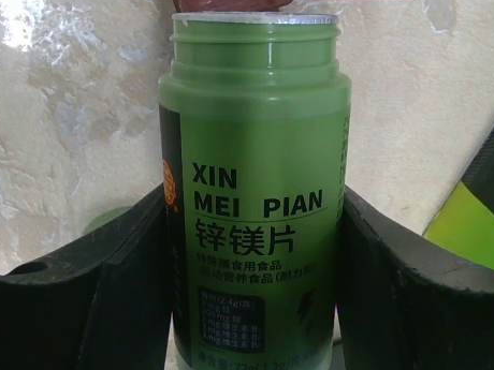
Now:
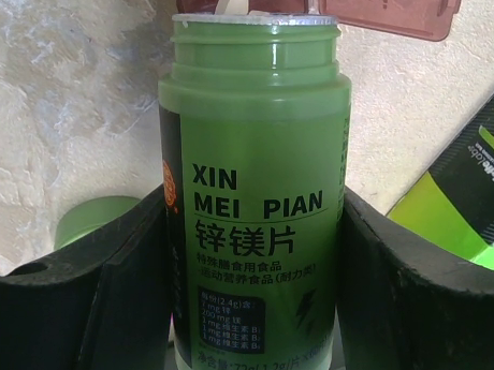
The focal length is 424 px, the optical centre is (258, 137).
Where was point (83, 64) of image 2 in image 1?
[96, 66]
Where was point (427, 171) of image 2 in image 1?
[461, 180]
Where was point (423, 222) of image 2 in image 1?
[462, 235]
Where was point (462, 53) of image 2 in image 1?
[473, 44]
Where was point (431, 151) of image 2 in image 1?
[460, 158]
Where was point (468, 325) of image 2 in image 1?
on the gripper
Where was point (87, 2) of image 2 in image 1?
[98, 5]
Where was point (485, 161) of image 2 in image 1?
out of view
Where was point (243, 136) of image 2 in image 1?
moved
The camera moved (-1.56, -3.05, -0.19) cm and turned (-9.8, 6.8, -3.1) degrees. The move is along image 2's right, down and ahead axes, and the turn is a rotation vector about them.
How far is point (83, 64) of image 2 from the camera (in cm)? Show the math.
In image 1: (96, 66)
Lens distortion: small
With the camera's turn undone = (96, 66) rotated by (9.8, -6.8, 3.1) degrees = (32, -29)
Parallax in y = -29 - 64 = -93 px
Pixels from centre = -29 - 137 = -166 px
Depth = (focal length * move down - pixels from centre * move ahead) / parallax = (424 * (-3.05) - (-166) * (-0.19)) / (-93) = (-1293.2 - 31.54) / (-93) = -1324.74 / (-93) = 14.2 cm
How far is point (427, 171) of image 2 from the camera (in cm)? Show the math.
In image 1: (461, 180)
Lens distortion: small
With the camera's turn undone = (461, 180) rotated by (9.8, -6.8, 3.1) degrees = (401, 116)
Parallax in y = 116 - 171 = -55 px
Pixels from centre = 116 - 137 = -21 px
Depth = (focal length * move down - pixels from centre * move ahead) / parallax = (424 * (-3.05) - (-21) * (-0.19)) / (-55) = (-1293.2 - 3.99) / (-55) = -1297.19 / (-55) = 23.6 cm
